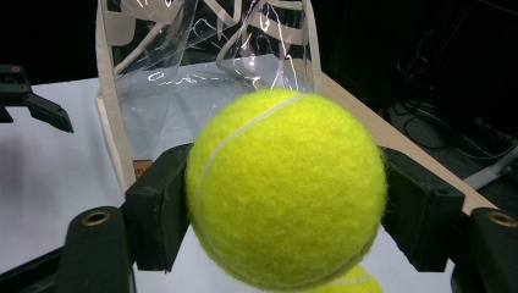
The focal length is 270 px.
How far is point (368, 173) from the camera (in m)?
0.072
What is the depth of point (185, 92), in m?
0.427
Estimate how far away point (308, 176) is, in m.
0.066
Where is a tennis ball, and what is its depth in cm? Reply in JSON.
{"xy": [284, 189], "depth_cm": 6.6}
